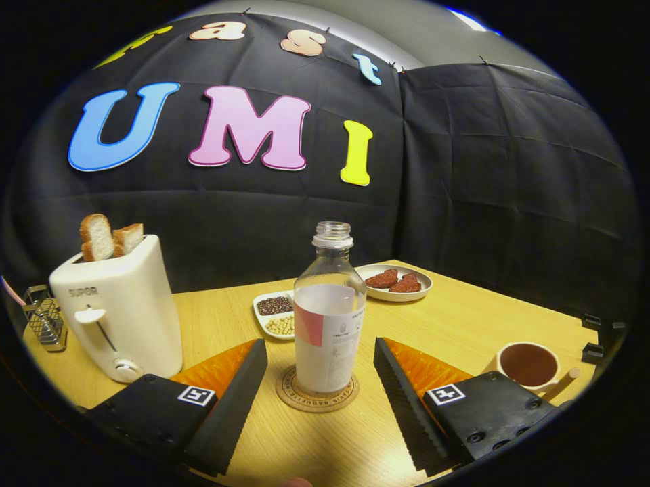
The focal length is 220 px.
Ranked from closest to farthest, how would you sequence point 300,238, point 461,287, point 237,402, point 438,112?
point 237,402 < point 461,287 < point 300,238 < point 438,112

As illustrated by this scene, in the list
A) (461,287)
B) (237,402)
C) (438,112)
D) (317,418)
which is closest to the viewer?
(237,402)

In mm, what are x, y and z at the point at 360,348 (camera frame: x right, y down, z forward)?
(51, 174, 284)

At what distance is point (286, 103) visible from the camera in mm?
579

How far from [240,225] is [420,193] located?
3.109ft

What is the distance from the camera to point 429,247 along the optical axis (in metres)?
1.083

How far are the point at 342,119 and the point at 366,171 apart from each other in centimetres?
27.6

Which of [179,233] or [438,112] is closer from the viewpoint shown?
[179,233]

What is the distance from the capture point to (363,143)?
850 mm

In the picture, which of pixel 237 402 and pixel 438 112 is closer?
pixel 237 402

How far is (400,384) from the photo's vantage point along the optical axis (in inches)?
3.09

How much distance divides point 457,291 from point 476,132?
0.984 meters

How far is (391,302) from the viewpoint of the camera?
438 mm

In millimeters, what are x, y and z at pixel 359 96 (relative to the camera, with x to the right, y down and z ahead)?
(158, -784, 800)

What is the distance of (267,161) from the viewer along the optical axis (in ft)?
1.930

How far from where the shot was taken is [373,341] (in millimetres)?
301

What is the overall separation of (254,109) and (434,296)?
76.2 centimetres

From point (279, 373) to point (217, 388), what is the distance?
0.174 m

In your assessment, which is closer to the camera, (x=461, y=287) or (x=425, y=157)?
(x=461, y=287)

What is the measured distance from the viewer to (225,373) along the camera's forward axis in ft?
0.287

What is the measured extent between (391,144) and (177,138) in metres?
0.963

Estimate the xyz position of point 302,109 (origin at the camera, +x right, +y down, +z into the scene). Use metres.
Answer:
(-0.075, -0.528, 0.624)

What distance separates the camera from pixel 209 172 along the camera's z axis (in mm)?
483
